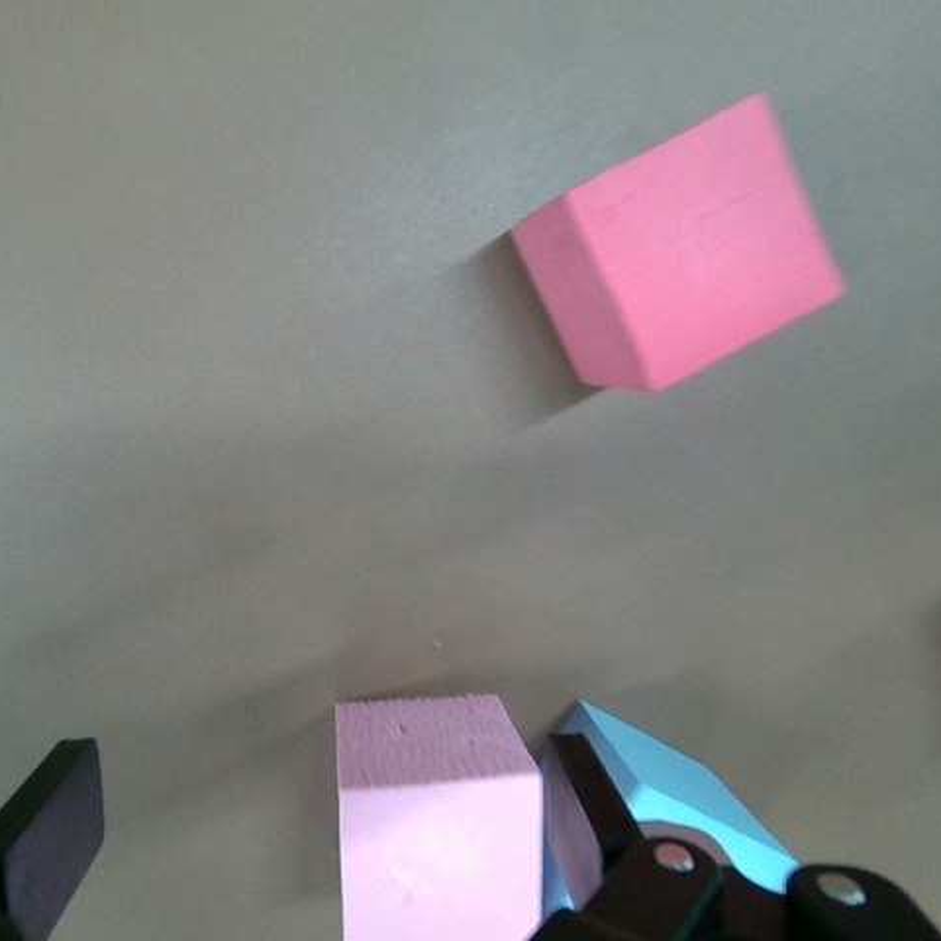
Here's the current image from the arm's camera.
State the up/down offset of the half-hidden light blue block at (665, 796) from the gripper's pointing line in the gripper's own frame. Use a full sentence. Aligning the fingers with the half-hidden light blue block at (665, 796), as seen in the wrist camera, takes a vertical move of 4.8 centimetres down.
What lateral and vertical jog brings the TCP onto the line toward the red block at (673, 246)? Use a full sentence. The planar move that aligns the end effector with the red block at (673, 246) is 9.2 centimetres right and 11.6 centimetres up.
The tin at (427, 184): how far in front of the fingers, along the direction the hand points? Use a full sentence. No tin in view, so I can't say.
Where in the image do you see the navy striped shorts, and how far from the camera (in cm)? I can't spot any navy striped shorts.
